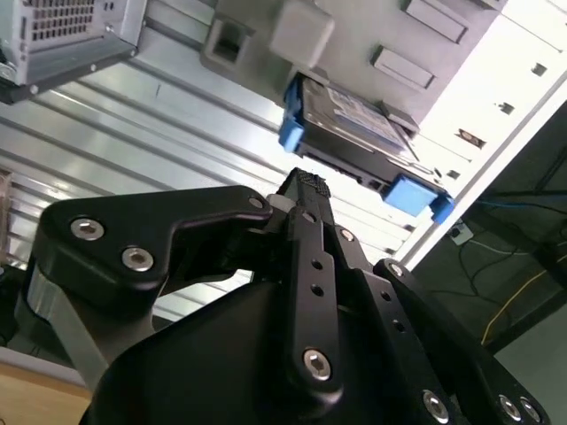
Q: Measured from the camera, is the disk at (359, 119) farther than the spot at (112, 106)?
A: nope
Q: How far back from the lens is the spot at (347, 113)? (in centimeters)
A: 24.8cm
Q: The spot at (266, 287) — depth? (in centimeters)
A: 9.2cm
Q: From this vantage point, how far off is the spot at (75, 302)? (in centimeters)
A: 7.0cm
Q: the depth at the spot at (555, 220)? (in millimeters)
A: 1324mm
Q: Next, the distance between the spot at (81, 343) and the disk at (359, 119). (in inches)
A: 8.8in
